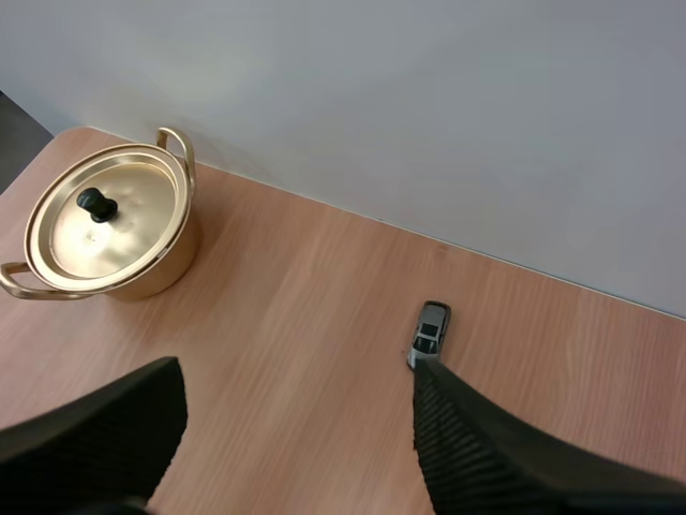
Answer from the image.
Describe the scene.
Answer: A gold-coloured pot with a lid and two handles sits on the left of a wood-grain table. A small grey toy car is on the table to its right, with a plain pale wall behind. Two dark gripper fingers reach in from the bottom of the view.
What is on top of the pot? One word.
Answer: Lid
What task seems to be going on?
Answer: The gripper seems to be reaching toward a small toy car, perhaps to pick it up.
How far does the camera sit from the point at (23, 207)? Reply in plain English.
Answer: From the viewpoint of this photo, the point at (23, 207) is 0.531 meters away.
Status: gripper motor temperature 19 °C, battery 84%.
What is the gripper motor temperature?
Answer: The gripper motor temperature is 19 °C.
